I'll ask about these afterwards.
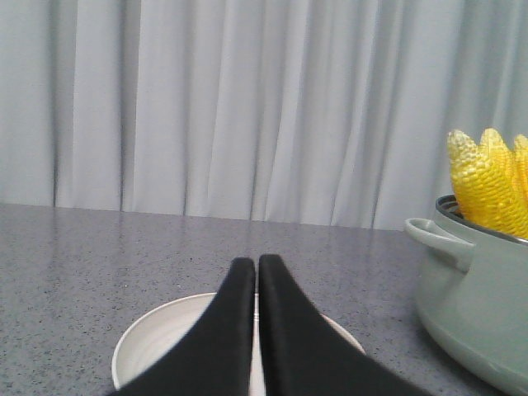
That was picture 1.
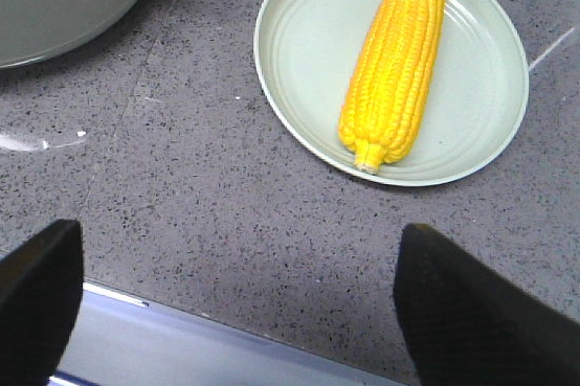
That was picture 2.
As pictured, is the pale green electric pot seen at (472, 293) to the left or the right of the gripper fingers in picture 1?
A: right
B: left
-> A: right
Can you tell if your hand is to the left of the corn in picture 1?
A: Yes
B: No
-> A: Yes
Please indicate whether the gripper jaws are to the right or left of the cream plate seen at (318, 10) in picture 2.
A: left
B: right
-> A: left
